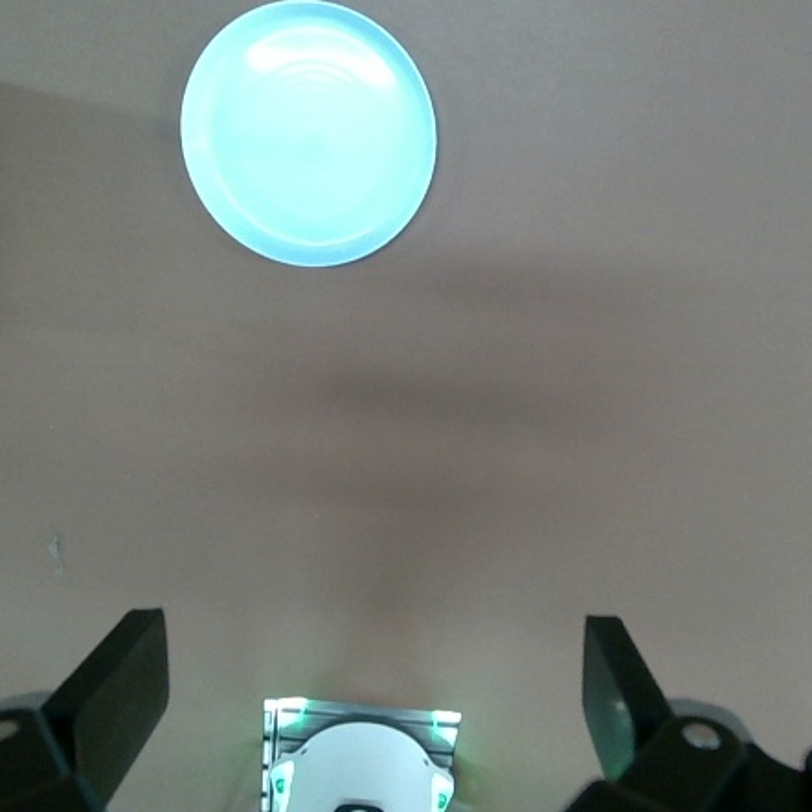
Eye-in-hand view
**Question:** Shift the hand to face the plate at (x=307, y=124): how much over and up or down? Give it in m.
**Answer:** Correction is 0.076m left and 0.202m up.

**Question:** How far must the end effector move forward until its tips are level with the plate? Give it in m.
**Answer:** Estimated 0.390m.

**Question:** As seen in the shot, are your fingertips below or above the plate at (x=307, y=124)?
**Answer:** In the shot, the fingertips are below the plate at (x=307, y=124).

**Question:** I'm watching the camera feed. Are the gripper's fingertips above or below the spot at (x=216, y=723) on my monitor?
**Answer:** The gripper's fingertips appear above the spot at (x=216, y=723) in the photo.

